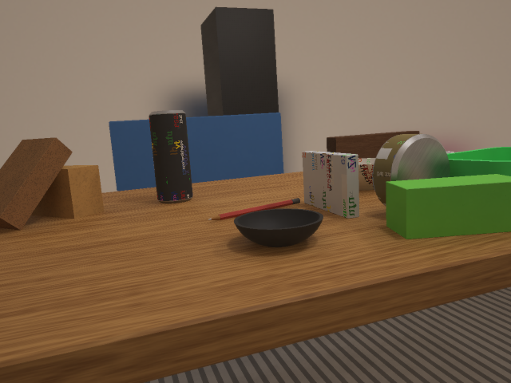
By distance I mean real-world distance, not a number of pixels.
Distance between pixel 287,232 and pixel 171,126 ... 311 mm
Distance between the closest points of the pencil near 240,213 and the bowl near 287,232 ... 76 mm
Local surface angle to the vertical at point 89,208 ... 0 deg
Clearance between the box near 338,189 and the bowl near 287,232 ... 63 mm
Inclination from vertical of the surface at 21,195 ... 1 deg
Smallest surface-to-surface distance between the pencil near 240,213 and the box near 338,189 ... 5 mm
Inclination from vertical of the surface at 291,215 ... 30 deg
